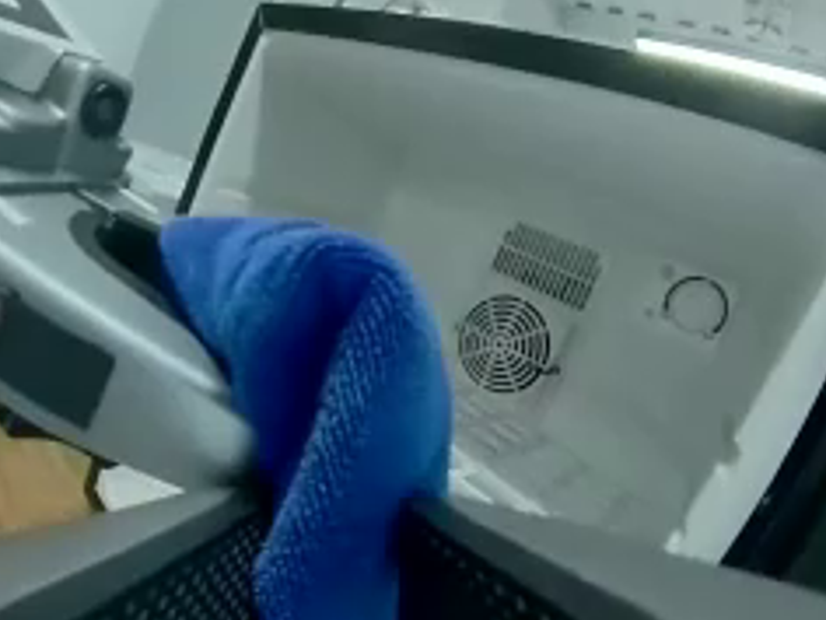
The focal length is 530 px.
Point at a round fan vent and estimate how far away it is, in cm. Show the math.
Position in the image: (505, 341)
Edges: (504, 295), (504, 394)
Size in pixels = 394 - 295 = 99 px
Physical size ~ 8.2 cm
Distance from the camera = focal length * physical size / size in pixels = 530 * 8.2 / 99 = 43.9 cm
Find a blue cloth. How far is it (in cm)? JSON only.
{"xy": [355, 380], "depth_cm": 9.3}
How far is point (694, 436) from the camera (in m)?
0.32
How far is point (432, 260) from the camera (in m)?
0.49
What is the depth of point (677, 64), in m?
0.19
